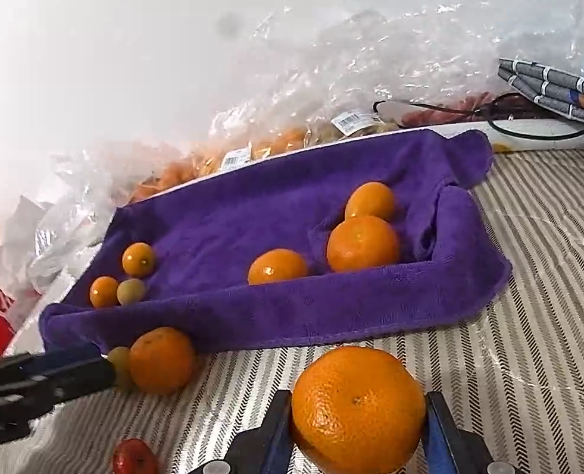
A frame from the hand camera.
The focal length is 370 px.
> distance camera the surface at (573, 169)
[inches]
About 9.9 inches.
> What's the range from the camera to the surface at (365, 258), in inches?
About 7.4 inches.
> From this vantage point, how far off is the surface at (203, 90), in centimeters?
About 53.1 centimeters.
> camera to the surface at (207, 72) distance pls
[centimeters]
About 51.6 centimeters.
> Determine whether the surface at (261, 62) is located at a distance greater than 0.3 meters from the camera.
Yep.
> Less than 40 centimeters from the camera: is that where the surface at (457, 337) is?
Yep.
